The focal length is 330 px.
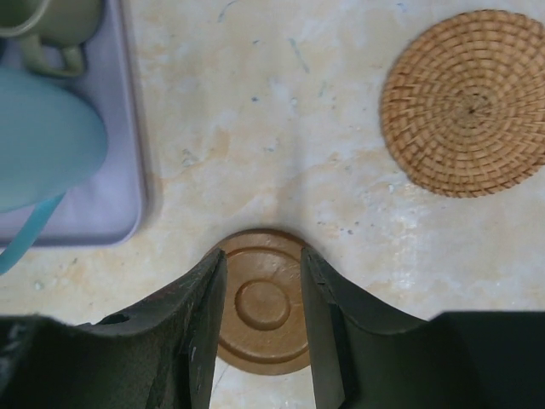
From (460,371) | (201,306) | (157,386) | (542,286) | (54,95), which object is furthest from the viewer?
(542,286)

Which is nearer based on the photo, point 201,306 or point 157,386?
point 157,386

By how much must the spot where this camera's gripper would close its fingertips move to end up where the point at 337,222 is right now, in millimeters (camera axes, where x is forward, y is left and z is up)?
(78, -48, 10)

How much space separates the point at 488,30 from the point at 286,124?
0.127 meters

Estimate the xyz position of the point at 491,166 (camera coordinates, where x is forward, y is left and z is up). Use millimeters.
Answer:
(201, -134, 25)

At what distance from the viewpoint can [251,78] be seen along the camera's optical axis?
0.218 meters

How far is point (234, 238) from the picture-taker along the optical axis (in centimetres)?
22.9

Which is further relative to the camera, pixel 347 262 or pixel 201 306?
pixel 347 262

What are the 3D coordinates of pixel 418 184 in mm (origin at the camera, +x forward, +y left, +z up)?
(210, -92, 14)

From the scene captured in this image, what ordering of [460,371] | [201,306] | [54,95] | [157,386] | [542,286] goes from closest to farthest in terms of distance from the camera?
[460,371], [157,386], [201,306], [54,95], [542,286]

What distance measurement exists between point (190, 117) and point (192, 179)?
43mm

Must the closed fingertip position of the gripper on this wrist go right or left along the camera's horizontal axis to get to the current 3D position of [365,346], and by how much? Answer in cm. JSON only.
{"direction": "right", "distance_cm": 1.8}

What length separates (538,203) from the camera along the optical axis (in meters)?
0.206

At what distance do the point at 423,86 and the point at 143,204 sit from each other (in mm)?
200

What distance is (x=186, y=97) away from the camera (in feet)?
0.742

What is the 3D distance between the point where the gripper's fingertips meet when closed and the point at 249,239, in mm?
78

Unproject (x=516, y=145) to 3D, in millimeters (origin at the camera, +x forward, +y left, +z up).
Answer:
(198, -147, 37)

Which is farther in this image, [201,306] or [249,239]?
[249,239]

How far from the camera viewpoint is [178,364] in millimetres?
68

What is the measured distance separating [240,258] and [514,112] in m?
0.192

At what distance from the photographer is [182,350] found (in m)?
0.071

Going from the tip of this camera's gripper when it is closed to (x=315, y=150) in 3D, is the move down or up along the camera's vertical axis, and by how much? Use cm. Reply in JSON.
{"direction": "up", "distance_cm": 5.8}

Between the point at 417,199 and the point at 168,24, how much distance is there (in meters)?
0.201

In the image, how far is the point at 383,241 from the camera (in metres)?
0.225

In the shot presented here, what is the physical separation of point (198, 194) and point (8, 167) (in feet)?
0.365

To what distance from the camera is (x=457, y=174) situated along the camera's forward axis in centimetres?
20.5

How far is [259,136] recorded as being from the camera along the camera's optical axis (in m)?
0.224
